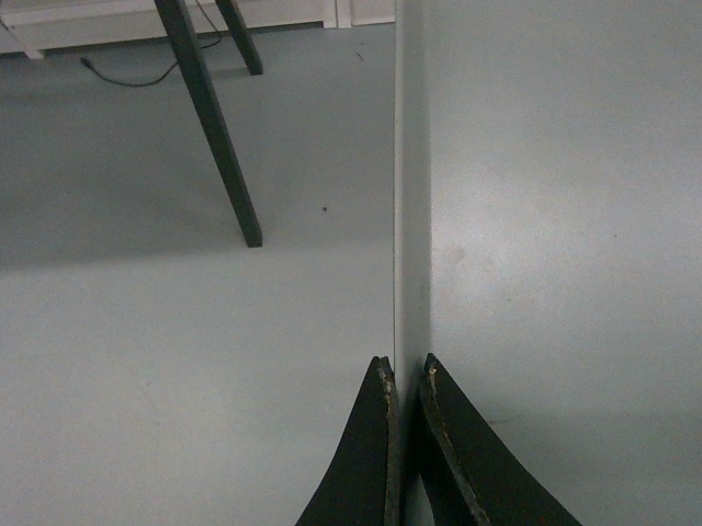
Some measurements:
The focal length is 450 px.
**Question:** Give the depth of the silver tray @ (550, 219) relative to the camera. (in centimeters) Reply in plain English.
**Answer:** Looking through the camera, the silver tray @ (550, 219) is about 11.2 cm away.

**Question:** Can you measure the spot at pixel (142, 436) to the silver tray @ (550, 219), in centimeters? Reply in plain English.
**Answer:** Taking depth into account, the spot at pixel (142, 436) and the silver tray @ (550, 219) are 98.1 cm apart.

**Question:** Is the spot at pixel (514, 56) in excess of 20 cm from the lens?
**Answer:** Nope

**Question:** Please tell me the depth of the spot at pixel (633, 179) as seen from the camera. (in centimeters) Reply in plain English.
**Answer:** From the lens, the spot at pixel (633, 179) is about 12.0 cm away.

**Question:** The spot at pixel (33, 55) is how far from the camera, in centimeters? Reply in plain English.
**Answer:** From the viewpoint of this photo, the spot at pixel (33, 55) is 136.7 cm away.

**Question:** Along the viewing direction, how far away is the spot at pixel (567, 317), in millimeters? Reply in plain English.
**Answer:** The spot at pixel (567, 317) sits 107 mm from the camera.

